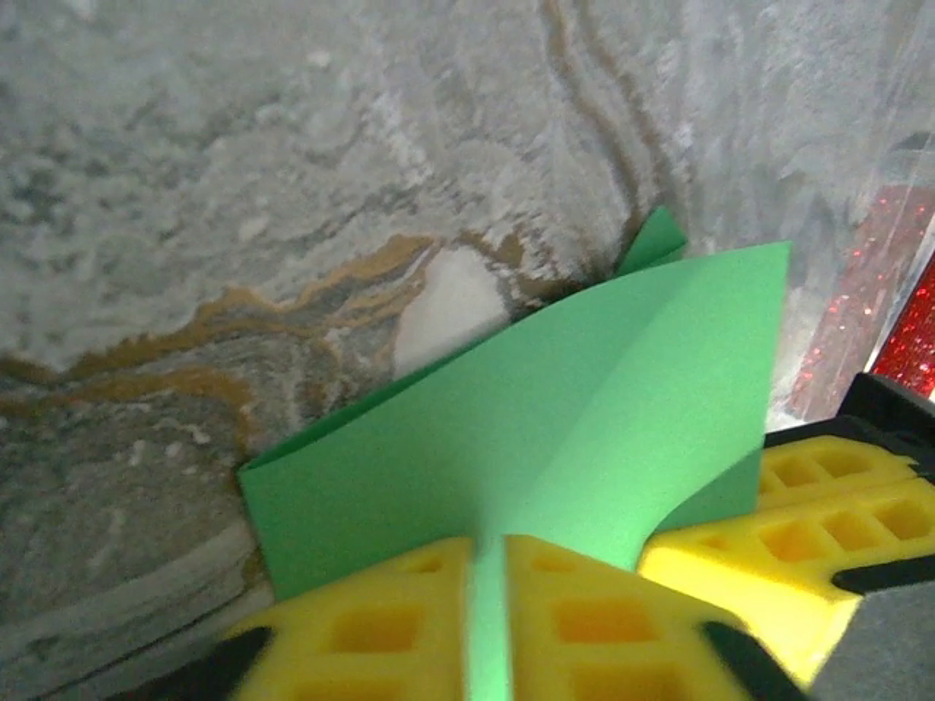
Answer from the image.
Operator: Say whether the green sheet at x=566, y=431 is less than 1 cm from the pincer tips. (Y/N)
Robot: N.
